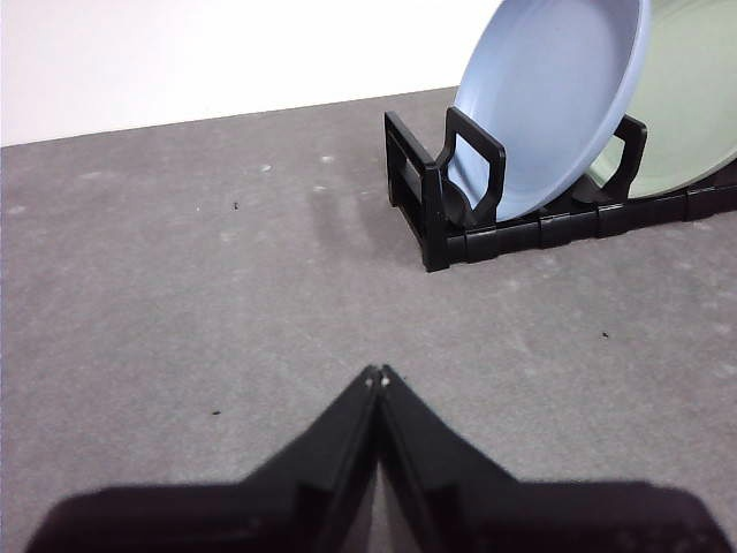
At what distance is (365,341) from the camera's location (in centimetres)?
30.9

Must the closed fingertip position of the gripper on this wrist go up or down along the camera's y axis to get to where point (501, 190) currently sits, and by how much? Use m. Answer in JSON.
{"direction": "up", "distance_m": 0.086}

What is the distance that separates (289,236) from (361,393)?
0.320 metres

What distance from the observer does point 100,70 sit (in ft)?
2.116

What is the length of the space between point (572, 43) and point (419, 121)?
0.892ft

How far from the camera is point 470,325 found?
0.315m

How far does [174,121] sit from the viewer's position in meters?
0.693

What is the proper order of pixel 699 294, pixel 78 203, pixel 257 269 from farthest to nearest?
pixel 78 203 > pixel 257 269 > pixel 699 294

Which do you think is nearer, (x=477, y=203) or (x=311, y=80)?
(x=477, y=203)

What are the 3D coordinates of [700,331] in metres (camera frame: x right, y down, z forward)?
(0.182, 0.030, 0.295)

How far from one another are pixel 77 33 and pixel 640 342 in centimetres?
68.0

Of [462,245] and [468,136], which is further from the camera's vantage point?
[468,136]

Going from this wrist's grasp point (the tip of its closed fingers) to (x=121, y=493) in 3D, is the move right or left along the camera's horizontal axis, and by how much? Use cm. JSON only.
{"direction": "left", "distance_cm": 2.7}

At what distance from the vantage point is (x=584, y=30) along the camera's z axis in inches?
14.12

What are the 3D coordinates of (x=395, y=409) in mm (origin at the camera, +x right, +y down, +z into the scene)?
(4, 26, 104)

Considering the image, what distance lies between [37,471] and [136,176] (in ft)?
1.195

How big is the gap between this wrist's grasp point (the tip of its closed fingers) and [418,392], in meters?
0.148

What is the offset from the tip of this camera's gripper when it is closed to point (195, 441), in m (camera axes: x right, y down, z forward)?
(-0.090, 0.054, 0.126)

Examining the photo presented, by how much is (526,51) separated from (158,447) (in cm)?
37.5

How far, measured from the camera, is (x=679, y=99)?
0.391m

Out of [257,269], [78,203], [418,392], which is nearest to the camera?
[418,392]

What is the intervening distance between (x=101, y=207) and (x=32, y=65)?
28.4 cm

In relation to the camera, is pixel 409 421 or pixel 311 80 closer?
pixel 409 421

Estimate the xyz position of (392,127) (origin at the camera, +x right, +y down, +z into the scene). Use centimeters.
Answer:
(1.2, -11.7, 40.9)

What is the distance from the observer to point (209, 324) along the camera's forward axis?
33.4cm

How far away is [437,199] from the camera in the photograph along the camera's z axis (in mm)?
340

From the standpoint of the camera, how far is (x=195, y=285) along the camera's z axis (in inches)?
14.65
